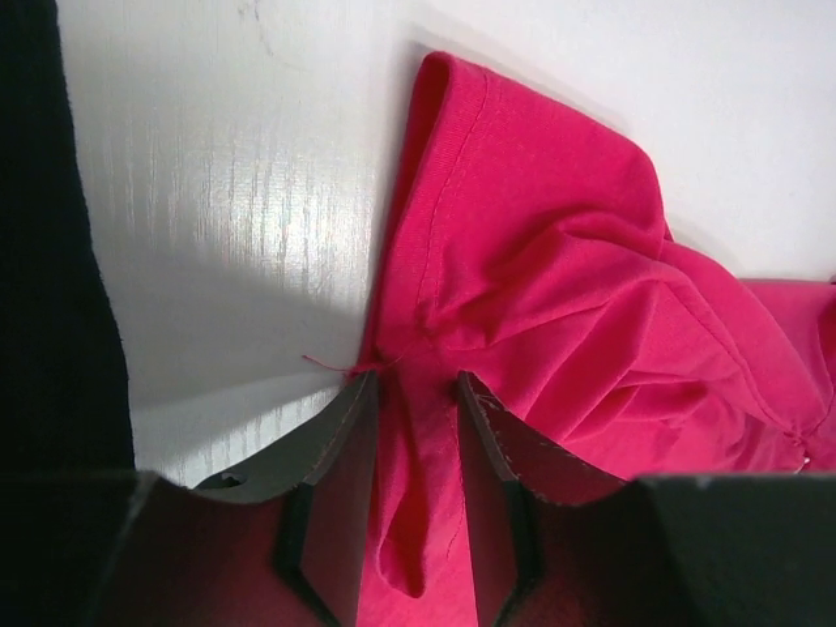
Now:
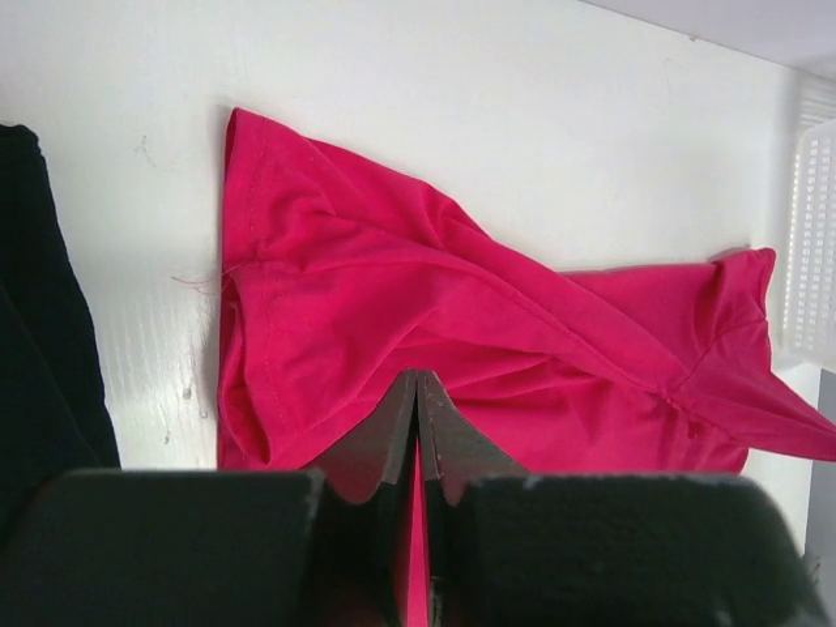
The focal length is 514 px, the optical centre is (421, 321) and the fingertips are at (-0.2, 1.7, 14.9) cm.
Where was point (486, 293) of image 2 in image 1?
[677, 312]
